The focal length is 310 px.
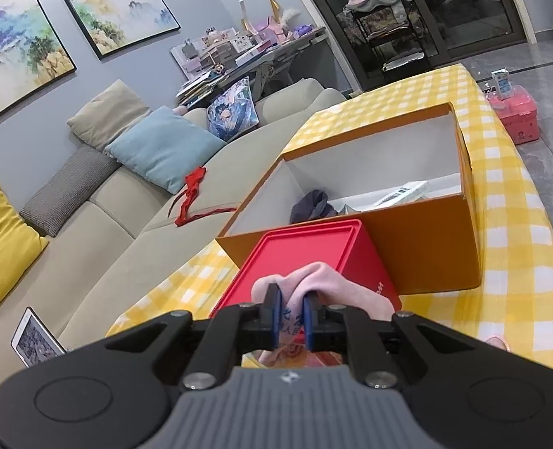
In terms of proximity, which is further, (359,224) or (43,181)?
(43,181)

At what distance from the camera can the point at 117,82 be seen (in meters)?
1.39

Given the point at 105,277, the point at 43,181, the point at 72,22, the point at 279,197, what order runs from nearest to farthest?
the point at 279,197, the point at 105,277, the point at 43,181, the point at 72,22

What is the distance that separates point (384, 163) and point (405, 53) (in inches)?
93.11

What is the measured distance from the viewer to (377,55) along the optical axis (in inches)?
89.26

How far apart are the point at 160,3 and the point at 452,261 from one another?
2425mm

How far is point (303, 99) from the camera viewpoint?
53.34 inches

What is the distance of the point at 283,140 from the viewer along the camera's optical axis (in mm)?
1033

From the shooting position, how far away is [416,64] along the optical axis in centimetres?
202.0

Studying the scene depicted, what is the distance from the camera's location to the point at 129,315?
52.2cm

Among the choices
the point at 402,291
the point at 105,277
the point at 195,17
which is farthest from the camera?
the point at 195,17

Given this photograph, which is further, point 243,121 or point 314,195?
point 243,121

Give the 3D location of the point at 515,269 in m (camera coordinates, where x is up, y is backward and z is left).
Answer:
(-0.045, -0.230, -0.228)

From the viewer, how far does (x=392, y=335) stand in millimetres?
86

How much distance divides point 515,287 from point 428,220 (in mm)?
117

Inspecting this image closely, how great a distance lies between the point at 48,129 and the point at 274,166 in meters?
1.30

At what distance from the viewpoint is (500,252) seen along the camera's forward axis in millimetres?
255

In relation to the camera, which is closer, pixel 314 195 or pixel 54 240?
pixel 314 195

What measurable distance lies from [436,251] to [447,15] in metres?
2.65

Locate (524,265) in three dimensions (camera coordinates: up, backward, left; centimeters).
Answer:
(-4.1, -22.5, -23.7)

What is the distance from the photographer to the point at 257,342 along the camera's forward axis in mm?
97

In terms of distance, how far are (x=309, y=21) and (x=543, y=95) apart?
1925 millimetres

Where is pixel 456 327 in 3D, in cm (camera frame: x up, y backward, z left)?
(-9.3, -23.0, -15.8)
